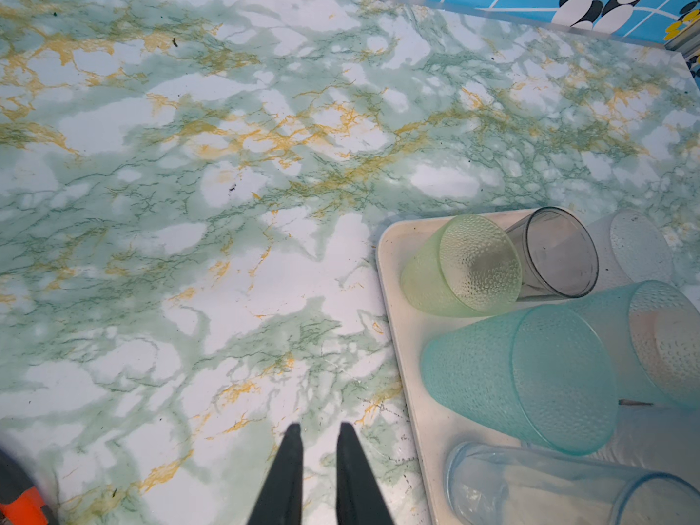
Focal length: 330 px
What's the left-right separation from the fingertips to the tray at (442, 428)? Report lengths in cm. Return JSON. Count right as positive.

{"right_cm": 10.9}

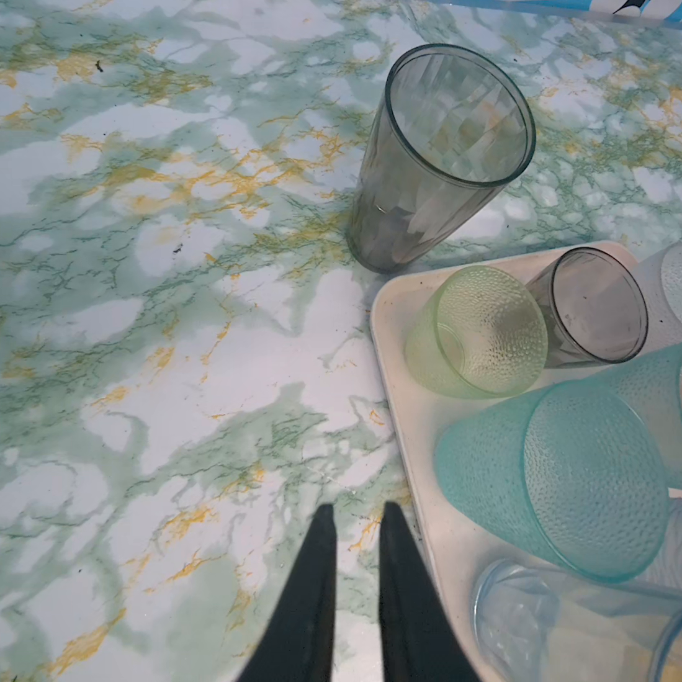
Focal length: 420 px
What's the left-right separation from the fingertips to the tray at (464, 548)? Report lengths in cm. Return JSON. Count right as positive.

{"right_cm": 7.3}

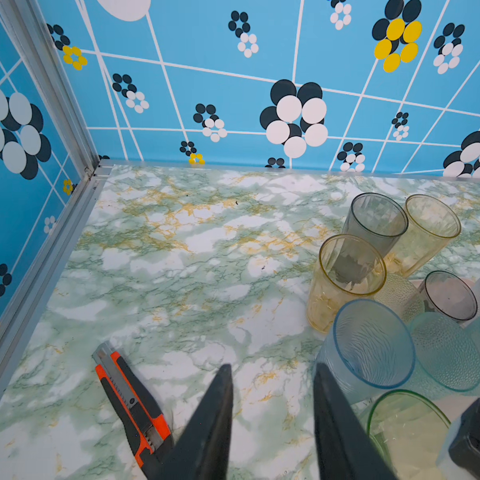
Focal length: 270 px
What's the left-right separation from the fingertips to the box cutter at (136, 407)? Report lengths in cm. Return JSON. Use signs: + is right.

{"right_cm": -15.6}

